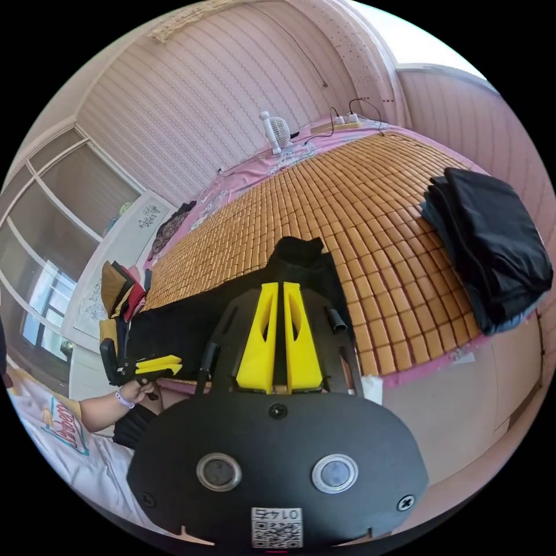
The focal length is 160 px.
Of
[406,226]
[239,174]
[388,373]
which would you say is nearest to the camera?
[388,373]

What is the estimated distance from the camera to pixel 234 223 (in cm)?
62.4

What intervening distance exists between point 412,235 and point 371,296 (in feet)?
0.499

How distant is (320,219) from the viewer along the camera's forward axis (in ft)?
1.242

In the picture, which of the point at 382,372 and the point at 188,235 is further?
the point at 188,235

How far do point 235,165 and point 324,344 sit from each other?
1.927m

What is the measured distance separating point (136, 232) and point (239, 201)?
56.44 inches

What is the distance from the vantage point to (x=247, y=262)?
43.4 cm

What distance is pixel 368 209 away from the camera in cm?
32.1

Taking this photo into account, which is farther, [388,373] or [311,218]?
[311,218]

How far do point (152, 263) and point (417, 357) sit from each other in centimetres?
170.4

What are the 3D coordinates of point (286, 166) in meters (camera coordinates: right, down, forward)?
(0.037, -0.596, 0.701)

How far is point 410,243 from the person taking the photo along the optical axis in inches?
9.12

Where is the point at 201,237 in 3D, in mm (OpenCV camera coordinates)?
(-391, -234, 750)

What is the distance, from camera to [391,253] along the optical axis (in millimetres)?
245

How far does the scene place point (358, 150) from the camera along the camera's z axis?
48.6cm

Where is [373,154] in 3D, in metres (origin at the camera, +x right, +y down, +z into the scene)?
(0.351, -0.477, 0.426)

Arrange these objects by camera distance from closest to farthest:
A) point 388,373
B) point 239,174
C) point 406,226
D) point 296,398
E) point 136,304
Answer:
point 296,398 → point 388,373 → point 406,226 → point 136,304 → point 239,174

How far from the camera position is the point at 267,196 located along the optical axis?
601 mm

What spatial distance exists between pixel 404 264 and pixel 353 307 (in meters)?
0.118

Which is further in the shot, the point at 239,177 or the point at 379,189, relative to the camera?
the point at 239,177

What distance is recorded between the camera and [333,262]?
29.5 cm

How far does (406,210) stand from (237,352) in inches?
15.76
